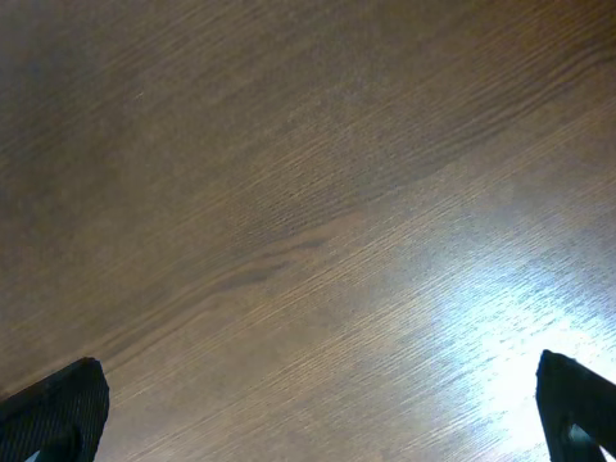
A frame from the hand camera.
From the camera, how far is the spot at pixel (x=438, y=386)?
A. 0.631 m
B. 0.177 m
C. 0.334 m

C

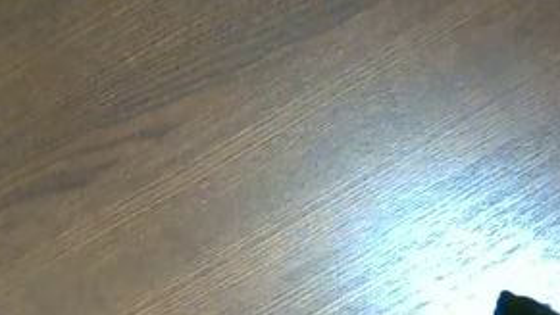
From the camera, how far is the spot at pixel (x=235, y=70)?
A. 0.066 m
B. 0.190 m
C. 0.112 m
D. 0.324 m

D

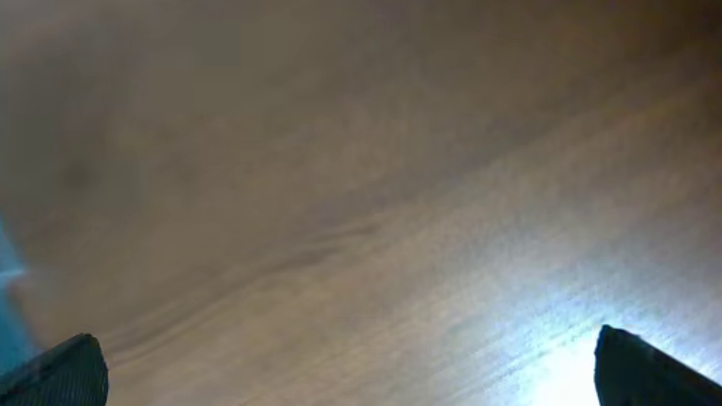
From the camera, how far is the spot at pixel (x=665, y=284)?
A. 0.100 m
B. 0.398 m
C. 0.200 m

B

